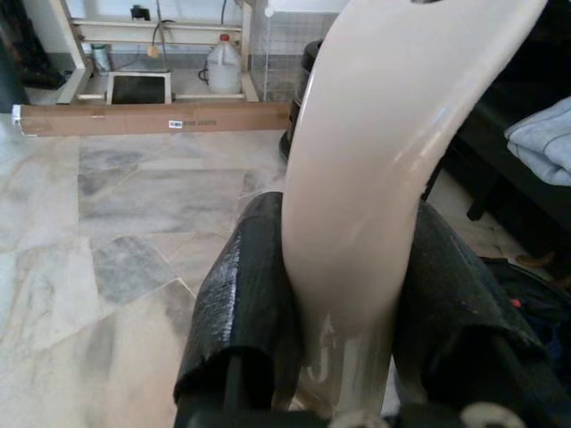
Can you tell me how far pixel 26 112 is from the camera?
1.19 m

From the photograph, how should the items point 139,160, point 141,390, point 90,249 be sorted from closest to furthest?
point 141,390 → point 90,249 → point 139,160

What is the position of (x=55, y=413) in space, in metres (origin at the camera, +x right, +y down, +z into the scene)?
(-0.416, 0.367, 0.652)

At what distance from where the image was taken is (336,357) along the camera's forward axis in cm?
6.7

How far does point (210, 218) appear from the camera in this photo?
3.367ft

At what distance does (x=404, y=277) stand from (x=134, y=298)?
87.2cm

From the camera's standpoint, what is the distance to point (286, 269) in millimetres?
65

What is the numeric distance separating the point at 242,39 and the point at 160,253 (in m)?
1.01

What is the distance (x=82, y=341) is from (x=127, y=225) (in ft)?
1.08

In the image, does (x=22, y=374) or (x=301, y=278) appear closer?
(x=301, y=278)

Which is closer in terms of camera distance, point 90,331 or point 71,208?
point 90,331

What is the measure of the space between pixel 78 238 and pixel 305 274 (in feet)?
3.37

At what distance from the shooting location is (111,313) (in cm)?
79.7

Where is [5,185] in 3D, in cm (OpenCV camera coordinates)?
(-81.6, -7.1, 104.5)

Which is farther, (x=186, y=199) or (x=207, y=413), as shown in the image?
(x=186, y=199)

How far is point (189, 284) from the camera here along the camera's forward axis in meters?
0.86

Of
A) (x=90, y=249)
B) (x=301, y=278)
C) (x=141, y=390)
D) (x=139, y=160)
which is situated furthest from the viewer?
(x=139, y=160)

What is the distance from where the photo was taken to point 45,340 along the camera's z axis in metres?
0.74

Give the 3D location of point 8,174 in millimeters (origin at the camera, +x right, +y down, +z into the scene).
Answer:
(-836, -109, 1081)

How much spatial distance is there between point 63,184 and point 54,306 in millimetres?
428

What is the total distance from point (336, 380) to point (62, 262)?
0.98 meters

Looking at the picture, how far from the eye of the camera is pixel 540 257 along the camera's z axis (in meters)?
0.97

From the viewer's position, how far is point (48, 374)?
0.70 metres
